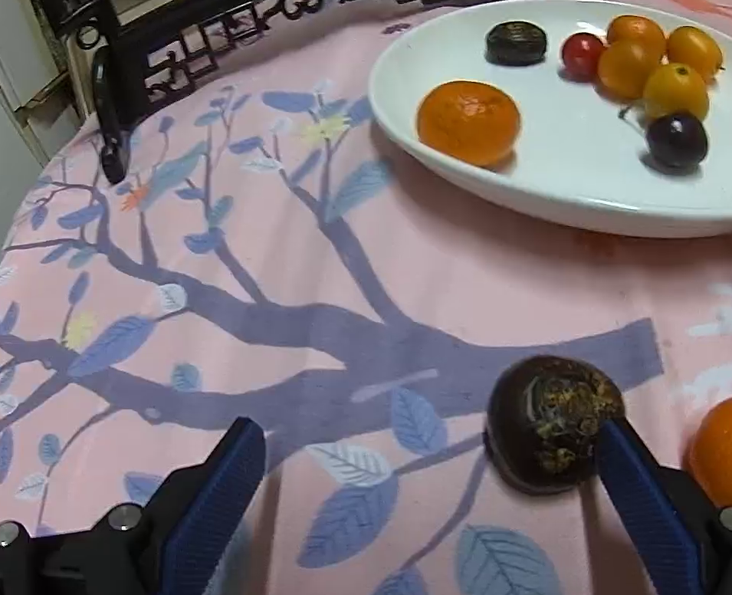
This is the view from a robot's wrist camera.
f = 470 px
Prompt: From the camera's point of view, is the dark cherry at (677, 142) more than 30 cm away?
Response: nope

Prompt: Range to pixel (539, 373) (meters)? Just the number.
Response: 0.122

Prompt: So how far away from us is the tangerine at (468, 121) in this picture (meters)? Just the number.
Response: 0.181

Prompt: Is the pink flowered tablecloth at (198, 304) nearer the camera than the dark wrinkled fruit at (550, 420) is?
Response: nope

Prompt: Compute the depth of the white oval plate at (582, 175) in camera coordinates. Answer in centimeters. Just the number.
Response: 19.0

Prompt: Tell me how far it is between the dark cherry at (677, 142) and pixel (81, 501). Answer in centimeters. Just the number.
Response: 29.4

